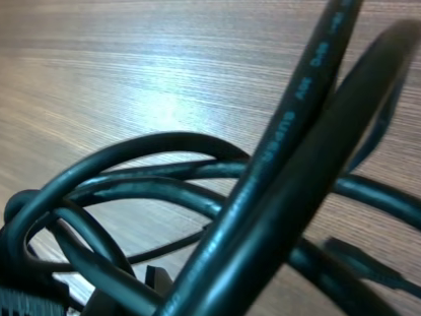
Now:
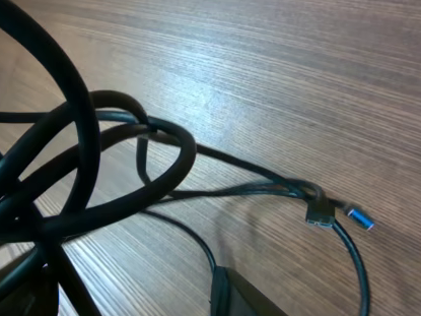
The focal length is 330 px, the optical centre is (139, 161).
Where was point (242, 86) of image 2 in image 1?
[204, 91]
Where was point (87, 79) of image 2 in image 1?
[59, 105]
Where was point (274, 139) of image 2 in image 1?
[239, 135]
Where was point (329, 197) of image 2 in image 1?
hidden
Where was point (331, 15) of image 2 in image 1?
[271, 17]
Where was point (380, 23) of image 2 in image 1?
[314, 19]
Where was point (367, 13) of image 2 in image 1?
[302, 12]
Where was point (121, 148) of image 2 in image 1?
hidden
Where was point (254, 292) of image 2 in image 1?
on the gripper
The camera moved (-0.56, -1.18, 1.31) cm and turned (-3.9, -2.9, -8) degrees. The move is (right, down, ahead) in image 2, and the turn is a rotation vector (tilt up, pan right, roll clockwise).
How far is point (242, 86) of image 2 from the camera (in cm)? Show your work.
Match in image 1: (204, 91)
Lens distortion: small
Corrected for the turn = (204, 91) rotated by (3.9, 2.9, 8) degrees = (234, 77)
Parallax in y = 77 − 86 = -9 px, too small to triangulate
Depth ≈ 32.5 cm
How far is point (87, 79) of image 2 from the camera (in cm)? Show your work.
Match in image 1: (59, 105)
Lens distortion: small
Corrected for the turn = (59, 105) rotated by (3.9, 2.9, 8) degrees = (86, 73)
Parallax in y = 73 − 79 = -6 px, too small to triangulate
Depth ≈ 45.5 cm
